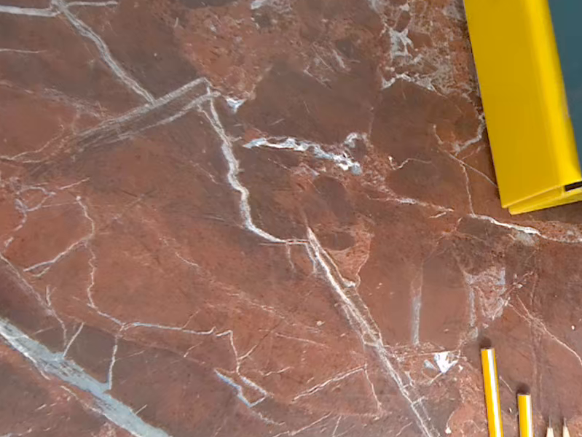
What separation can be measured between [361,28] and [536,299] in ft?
0.541

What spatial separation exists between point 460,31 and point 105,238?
19.9 cm

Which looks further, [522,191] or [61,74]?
[61,74]

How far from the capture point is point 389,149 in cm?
25.3

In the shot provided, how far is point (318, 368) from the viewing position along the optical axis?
239 mm

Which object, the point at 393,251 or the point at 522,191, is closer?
the point at 522,191

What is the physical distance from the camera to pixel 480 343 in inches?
9.42

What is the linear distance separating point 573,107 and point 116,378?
0.218 metres

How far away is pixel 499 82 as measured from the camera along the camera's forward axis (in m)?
0.219

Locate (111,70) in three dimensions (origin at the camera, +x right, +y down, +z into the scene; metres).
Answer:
(-0.074, -0.061, 0.257)

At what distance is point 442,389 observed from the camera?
0.237 meters

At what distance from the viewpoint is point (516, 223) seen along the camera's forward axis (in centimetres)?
24.7

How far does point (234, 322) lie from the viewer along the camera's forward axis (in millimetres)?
242

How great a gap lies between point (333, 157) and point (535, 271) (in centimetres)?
12.2

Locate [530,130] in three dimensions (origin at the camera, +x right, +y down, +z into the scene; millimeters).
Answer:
(105, -37, 199)

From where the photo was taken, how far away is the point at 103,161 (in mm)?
252

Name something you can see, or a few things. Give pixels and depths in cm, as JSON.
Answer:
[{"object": "yellow drawer", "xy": [505, 29], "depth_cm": 20.3}]
